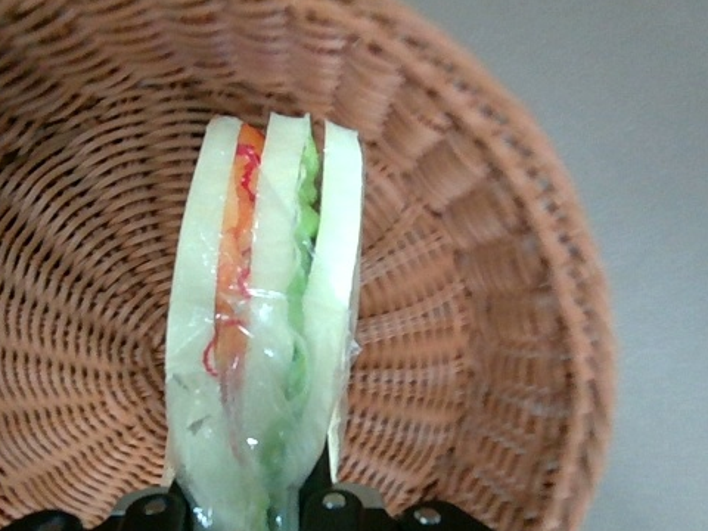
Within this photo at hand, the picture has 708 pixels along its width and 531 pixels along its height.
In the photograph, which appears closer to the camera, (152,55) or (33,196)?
(152,55)

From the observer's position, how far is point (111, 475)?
9.42 inches

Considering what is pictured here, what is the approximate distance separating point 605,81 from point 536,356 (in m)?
0.113

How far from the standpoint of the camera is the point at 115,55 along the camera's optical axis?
0.193 m

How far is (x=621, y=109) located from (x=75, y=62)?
205 millimetres

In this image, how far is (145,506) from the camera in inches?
4.73

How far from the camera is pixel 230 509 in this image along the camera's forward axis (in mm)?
127

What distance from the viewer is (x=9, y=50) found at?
0.177 m

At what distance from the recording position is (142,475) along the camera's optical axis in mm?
239

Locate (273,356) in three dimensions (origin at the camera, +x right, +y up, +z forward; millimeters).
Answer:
(-19, -21, 134)

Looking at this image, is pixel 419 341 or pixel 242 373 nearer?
pixel 242 373

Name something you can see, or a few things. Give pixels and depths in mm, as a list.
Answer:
- basket (11,280): 222 mm
- sandwich (266,353): 133 mm

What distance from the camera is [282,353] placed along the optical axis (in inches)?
5.28

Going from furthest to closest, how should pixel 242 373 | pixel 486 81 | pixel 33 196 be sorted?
pixel 33 196 > pixel 486 81 > pixel 242 373

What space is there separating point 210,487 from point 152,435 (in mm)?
122

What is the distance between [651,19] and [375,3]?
124 mm

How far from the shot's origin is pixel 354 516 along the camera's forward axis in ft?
0.372

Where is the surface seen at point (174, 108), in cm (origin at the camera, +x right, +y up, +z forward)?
(-6.7, 5.9, 21.2)
